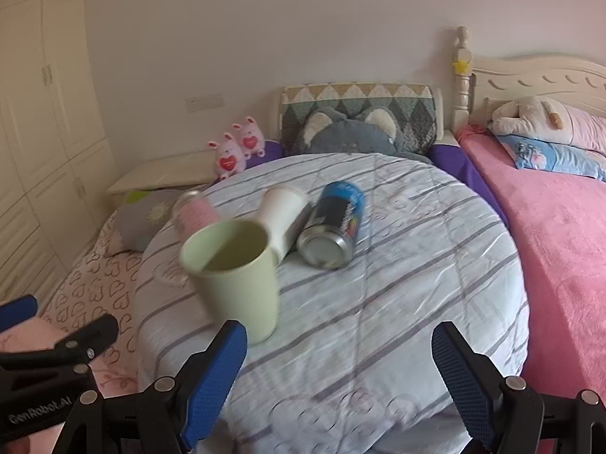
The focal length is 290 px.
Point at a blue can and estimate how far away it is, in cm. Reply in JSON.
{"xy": [334, 224], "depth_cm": 31.1}
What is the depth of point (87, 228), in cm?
142.3
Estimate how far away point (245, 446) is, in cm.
22.2
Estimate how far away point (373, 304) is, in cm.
28.9
